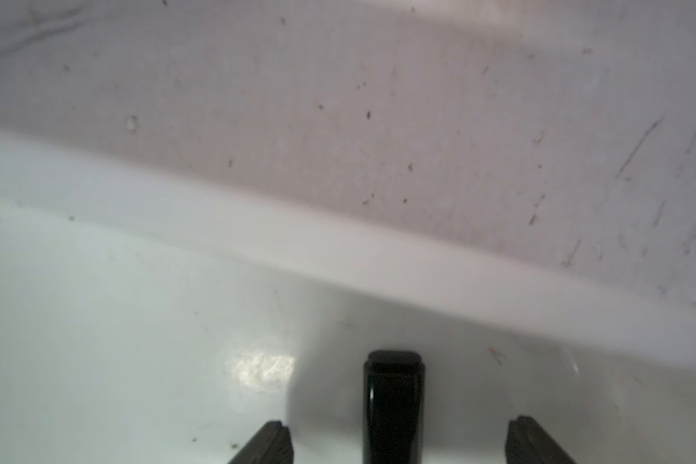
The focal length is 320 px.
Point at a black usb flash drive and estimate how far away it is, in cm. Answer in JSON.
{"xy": [391, 444], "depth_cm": 9.5}
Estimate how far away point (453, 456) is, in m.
0.105
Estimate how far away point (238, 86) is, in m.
0.090
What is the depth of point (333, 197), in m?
0.093
